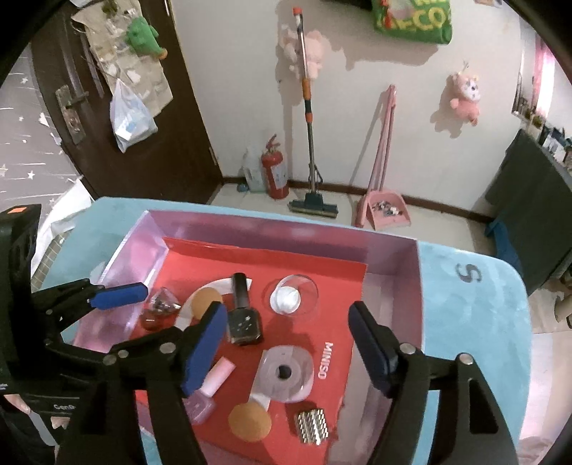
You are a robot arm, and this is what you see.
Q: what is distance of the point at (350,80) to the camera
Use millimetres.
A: 750
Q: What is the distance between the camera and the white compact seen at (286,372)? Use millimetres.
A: 158
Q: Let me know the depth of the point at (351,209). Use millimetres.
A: 1249
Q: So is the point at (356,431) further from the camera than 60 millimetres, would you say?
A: Yep.
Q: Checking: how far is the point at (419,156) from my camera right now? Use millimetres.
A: 946
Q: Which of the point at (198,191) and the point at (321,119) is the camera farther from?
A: point at (198,191)
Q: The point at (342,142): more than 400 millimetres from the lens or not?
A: Yep.
